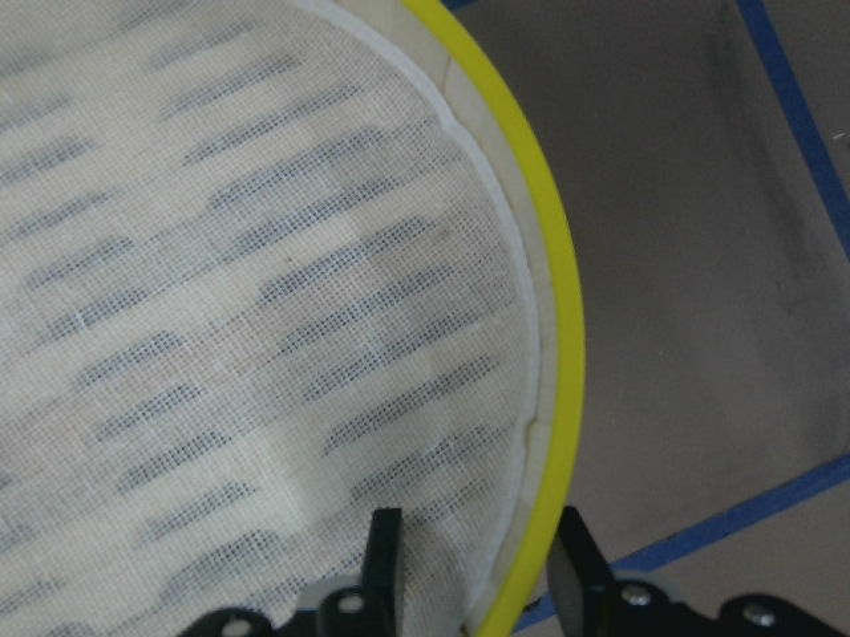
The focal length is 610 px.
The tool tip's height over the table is 8.3 cm.
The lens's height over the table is 24.3 cm.
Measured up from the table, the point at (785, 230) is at 0.0 cm.
